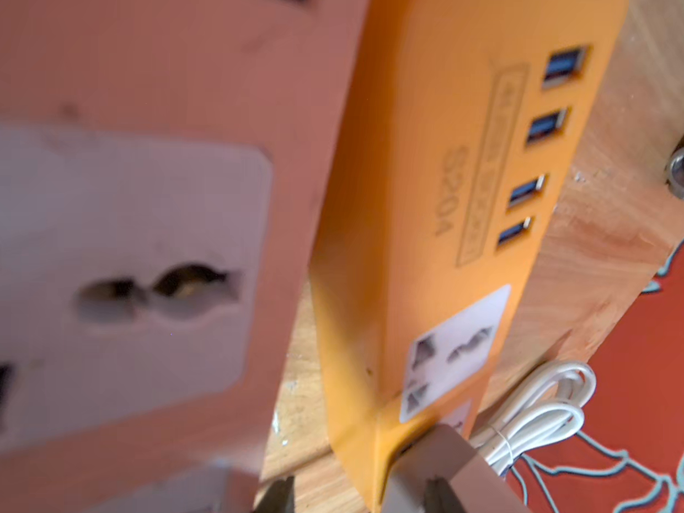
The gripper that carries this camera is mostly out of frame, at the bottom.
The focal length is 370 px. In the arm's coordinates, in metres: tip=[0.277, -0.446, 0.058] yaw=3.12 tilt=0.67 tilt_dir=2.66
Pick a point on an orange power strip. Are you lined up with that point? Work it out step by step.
Orange power strip: pixel (462, 209)
Where the gripper would land, going straight down: (283, 387)
Offset right in the picture ~ 0.029 m
Offset up in the picture ~ 0.067 m
Picture right, in the arm's axes = (cos(yaw), sin(yaw)) = (cos(3.12), sin(3.12)) = (-1.000, 0.022)
Picture up, in the arm's axes = (-sin(yaw), cos(yaw)) = (-0.022, -1.000)
Move = offset right * picture right + offset up * picture up = 0.029 * (-1.000, 0.022) + 0.067 * (-0.022, -1.000) = (-0.030, -0.066) m
New position = tip + move = (0.277, -0.446) + (-0.030, -0.066) = (0.247, -0.512) m
Distance to move = sqrt((-0.030)**2 + (-0.066)**2) = 0.072 m
Lined up (within 0.02 m)? 0.072 >= 0.02, so no
